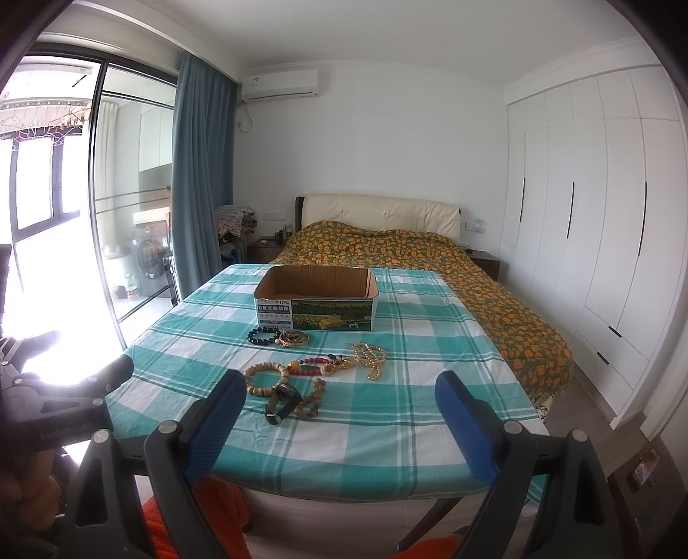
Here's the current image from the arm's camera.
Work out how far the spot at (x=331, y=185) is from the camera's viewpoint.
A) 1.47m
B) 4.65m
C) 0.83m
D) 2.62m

D

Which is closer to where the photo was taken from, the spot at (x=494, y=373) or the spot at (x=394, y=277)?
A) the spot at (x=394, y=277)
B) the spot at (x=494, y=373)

B

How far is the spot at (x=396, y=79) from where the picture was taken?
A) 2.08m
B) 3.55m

A

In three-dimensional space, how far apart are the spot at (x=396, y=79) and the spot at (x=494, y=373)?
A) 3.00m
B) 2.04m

A

